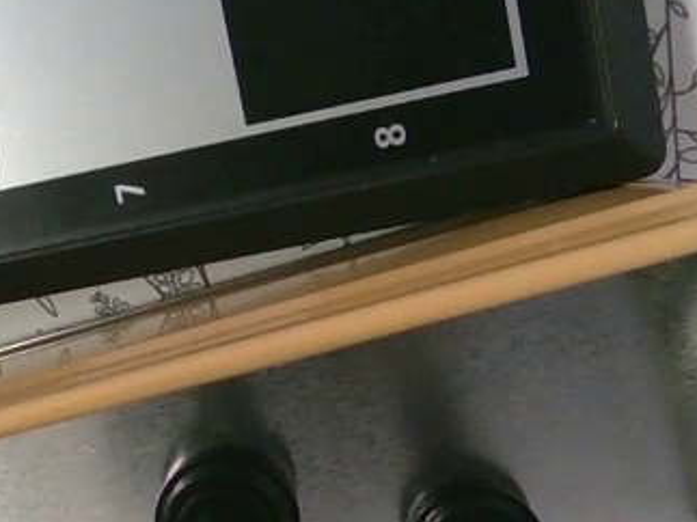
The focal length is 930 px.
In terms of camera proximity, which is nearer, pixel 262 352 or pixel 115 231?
pixel 262 352

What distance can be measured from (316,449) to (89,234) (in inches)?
1.69

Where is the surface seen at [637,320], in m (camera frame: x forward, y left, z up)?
(0.127, -0.036, -0.008)

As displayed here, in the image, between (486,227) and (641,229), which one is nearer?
(641,229)

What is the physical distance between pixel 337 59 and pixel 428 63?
1.0 centimetres

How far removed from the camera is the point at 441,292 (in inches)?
2.72

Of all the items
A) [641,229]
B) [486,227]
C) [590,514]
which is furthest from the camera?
[590,514]

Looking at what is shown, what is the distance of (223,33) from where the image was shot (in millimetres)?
110

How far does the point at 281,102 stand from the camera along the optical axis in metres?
0.111

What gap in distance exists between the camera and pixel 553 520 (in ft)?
0.428

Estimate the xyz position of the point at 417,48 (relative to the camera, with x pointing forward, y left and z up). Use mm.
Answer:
(111, -7, 24)

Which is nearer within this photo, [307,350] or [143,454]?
[307,350]

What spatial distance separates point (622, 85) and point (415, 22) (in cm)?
2.4

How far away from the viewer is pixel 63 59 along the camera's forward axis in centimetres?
11.0

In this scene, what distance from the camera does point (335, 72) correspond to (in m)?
0.111

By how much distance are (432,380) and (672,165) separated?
0.042 metres

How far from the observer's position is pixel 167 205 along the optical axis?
0.112 meters

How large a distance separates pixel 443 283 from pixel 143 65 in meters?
0.057

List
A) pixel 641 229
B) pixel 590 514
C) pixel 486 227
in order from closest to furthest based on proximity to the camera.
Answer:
pixel 641 229 → pixel 486 227 → pixel 590 514

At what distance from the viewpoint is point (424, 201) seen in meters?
0.114

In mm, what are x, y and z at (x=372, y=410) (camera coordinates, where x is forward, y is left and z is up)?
(127, -3, -20)

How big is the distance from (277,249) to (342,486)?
0.036m

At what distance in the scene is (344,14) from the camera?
0.110 metres
